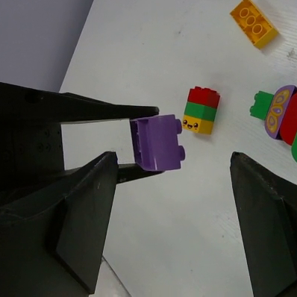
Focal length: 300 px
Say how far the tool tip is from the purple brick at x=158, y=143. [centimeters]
2.2
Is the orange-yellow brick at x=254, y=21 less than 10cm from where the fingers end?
Nope
